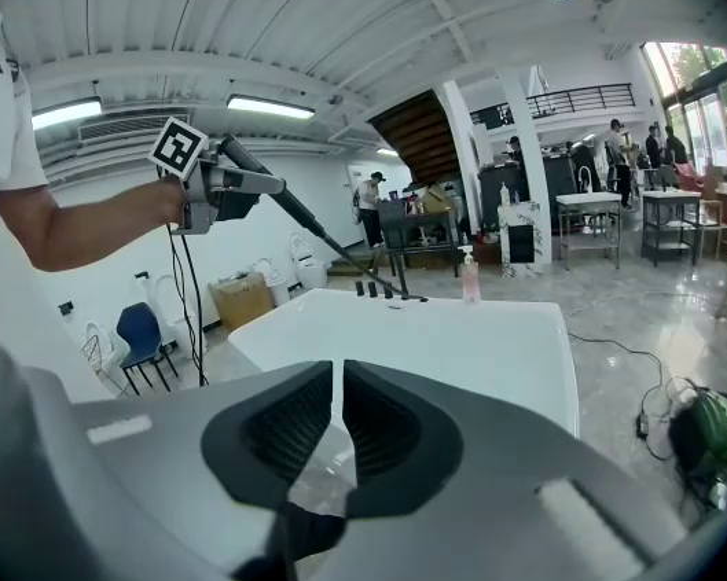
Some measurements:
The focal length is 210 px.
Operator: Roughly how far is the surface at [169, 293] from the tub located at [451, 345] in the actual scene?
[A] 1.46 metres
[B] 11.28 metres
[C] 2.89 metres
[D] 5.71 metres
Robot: [C]
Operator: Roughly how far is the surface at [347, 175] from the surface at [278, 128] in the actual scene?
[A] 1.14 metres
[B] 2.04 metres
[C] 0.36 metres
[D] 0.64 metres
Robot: [B]
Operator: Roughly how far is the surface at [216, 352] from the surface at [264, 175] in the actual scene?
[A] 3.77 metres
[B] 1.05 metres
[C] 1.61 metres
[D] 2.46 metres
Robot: [D]
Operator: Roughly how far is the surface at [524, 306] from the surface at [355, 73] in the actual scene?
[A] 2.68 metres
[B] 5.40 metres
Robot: [A]
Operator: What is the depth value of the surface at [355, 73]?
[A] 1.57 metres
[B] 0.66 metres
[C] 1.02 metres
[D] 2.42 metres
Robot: [A]
